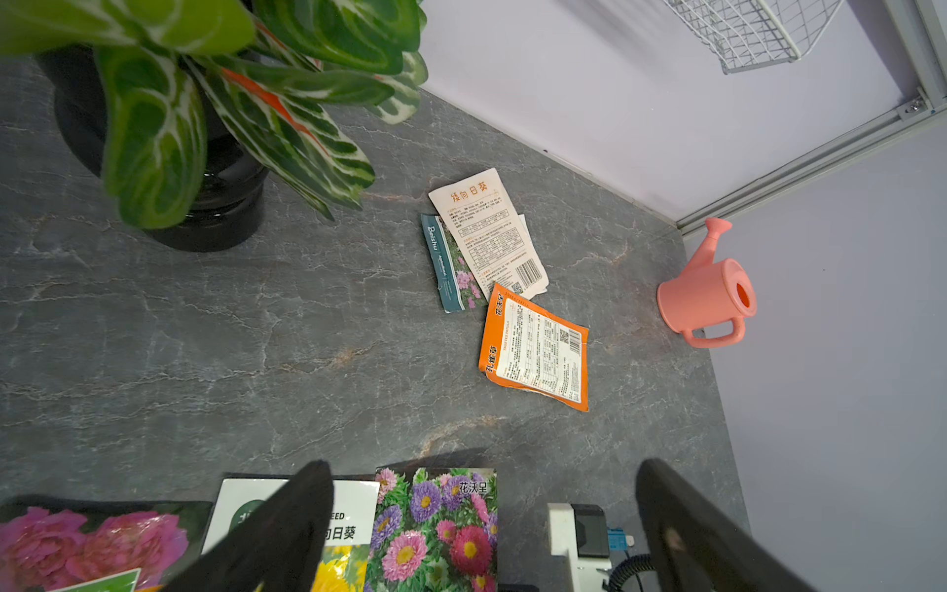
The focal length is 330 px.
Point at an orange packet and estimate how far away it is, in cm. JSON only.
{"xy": [534, 346], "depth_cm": 42.6}
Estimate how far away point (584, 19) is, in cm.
41.5
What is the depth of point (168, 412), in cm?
23.7
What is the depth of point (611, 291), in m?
0.555
